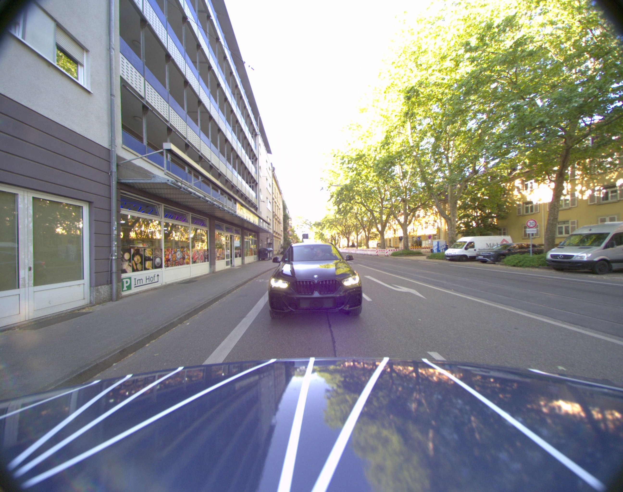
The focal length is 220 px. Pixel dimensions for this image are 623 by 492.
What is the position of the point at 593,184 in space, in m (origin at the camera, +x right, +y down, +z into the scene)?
(27.03, -6.13, 21.04)

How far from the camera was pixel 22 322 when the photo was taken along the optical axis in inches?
157

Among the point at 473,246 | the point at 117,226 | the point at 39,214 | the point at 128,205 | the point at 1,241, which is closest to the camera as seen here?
the point at 1,241

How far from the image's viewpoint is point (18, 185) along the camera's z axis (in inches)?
151

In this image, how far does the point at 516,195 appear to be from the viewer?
93.7 feet

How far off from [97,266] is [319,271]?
212 inches

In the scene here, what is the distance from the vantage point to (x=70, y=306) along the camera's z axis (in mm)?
4766

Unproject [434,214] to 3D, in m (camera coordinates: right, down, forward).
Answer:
(25.50, -7.15, 45.70)

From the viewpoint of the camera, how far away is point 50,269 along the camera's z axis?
14.6 ft

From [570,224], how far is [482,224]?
8.25 m

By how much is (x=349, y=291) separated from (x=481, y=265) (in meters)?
17.9

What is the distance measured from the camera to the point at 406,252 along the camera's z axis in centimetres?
3340

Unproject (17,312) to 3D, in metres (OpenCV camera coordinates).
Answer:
(-5.24, 1.14, 3.88)

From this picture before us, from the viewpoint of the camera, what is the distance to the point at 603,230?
1125cm

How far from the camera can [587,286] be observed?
804cm

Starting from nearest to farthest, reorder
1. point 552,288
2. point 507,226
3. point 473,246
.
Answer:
point 552,288, point 473,246, point 507,226

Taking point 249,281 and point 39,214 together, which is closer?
point 39,214

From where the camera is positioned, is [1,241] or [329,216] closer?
[1,241]

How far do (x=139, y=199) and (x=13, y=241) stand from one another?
3.15 meters

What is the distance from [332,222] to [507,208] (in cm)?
4778

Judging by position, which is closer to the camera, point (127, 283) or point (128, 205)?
point (127, 283)

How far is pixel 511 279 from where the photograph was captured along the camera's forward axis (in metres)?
9.93

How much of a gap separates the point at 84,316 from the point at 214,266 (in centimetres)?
748
